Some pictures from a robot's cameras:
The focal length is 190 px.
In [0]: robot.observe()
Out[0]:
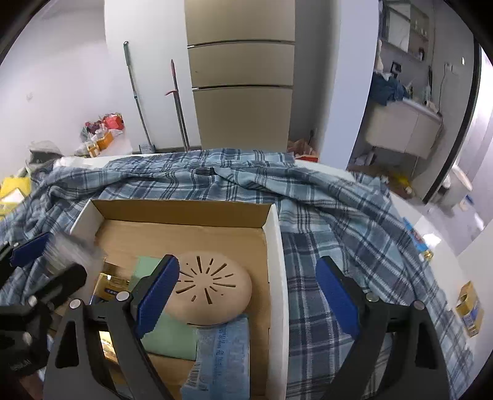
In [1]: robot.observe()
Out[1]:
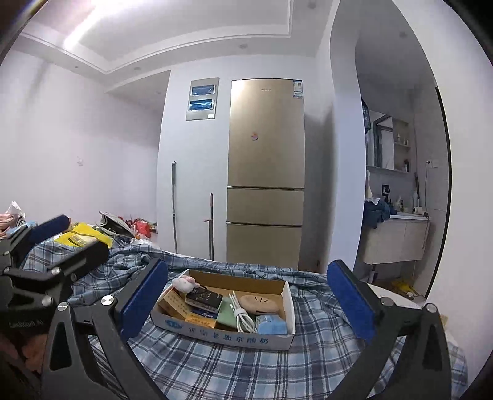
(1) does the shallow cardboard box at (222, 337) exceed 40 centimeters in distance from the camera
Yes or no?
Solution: No.
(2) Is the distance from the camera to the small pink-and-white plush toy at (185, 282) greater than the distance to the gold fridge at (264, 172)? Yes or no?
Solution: No.
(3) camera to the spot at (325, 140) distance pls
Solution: The range from the camera to the spot at (325, 140) is 151.8 centimeters.
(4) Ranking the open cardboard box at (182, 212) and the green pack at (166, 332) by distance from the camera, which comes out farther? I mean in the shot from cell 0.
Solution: When the open cardboard box at (182, 212) and the green pack at (166, 332) are compared by camera distance, the farther is the open cardboard box.
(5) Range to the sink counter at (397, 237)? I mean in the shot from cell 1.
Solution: The distance from the camera to the sink counter at (397, 237) comes out to 117.8 centimeters.
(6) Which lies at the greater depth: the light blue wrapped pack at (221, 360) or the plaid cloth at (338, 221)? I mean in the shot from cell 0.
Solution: In terms of distance to the camera, between the light blue wrapped pack at (221, 360) and the plaid cloth at (338, 221) the larger belongs to the plaid cloth.
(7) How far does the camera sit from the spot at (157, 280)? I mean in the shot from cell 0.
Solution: The distance from the camera to the spot at (157, 280) comes out to 8.0 centimeters.
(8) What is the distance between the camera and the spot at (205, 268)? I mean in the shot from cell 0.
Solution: In camera coordinates, the spot at (205, 268) has a depth of 15.4 centimeters.
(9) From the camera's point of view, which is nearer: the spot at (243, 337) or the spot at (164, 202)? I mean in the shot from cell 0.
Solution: Of the spot at (243, 337) and the spot at (164, 202), the one in front from the camera's view is the spot at (243, 337).
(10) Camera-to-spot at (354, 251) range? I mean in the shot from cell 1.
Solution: The spot at (354, 251) sits 127.2 centimeters from the camera.
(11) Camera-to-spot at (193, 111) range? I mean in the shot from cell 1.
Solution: The spot at (193, 111) appears at a camera distance of 177.4 centimeters.
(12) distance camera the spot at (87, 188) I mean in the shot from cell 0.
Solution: The distance between the lens and the spot at (87, 188) is 24.8 centimeters.
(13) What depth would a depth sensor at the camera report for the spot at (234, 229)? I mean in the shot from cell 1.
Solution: From the lens, the spot at (234, 229) is about 131.5 centimeters away.
